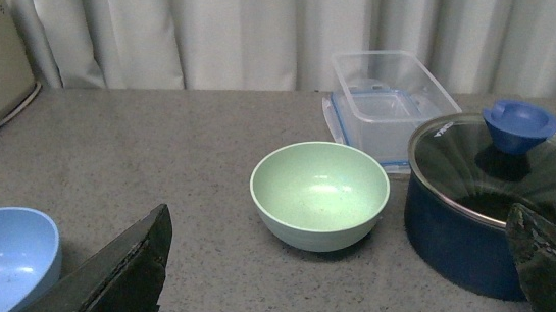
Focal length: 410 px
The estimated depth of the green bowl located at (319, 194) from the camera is 456 mm.
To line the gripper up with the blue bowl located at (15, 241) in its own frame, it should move 275 mm to the left and 216 mm down.
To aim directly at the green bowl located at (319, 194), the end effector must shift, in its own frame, down.
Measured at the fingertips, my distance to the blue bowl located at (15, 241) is 401 mm.
